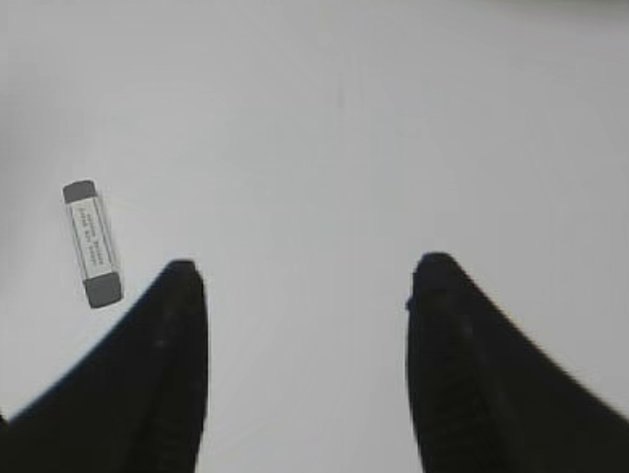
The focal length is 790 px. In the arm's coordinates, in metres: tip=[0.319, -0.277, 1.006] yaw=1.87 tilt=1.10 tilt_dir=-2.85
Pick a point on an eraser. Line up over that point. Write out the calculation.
Eraser: at (91, 246)
Spot straight below the gripper: below the image
Gap right in the image ≈ -0.094 m
Gap up in the image ≈ 0.142 m
Image right, in the arm's axes = (cos(yaw), sin(yaw)) = (cos(1.87), sin(1.87)) = (-0.295, 0.956)
Image up, in the arm's axes = (-sin(yaw), cos(yaw)) = (-0.956, -0.295)
Move = gap right × image right + gap up × image up = -0.094 × (-0.295, 0.956) + 0.142 × (-0.956, -0.295) = (-0.108, -0.132) m
Goal = tip + move = (0.319, -0.277) + (-0.108, -0.132) = (0.211, -0.409) m
Distance to move = √((-0.108)² + (-0.132)²) = 0.171 m
Lined up before the move (within 0.02 m)? 0.171 ≥ 0.02, so no
